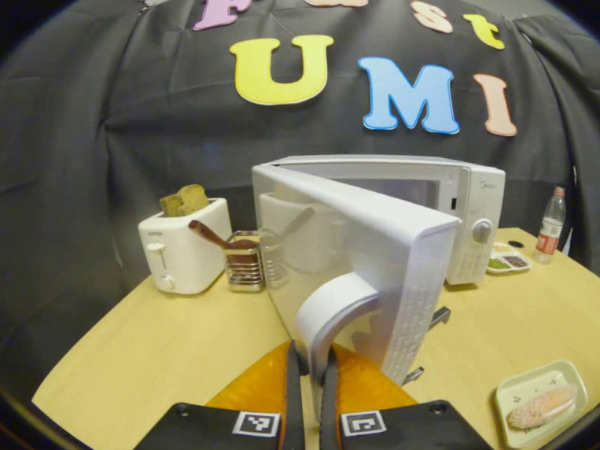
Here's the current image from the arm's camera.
| the point at (515, 237) depth | 25.1 in |
| depth at the door handle near (326, 317) | 4.2 in |
| the point at (274, 314) distance from lens | 16.8 in |
